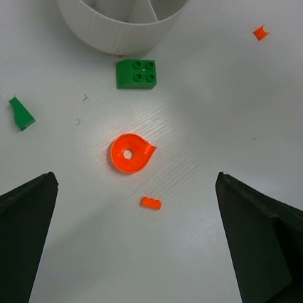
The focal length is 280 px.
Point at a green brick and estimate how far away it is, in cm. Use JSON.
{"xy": [135, 73], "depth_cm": 34.0}
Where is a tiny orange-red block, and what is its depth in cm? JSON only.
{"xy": [150, 203], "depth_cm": 34.3}
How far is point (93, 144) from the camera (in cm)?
33.8
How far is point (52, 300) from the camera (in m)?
0.306
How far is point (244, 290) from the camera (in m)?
0.109
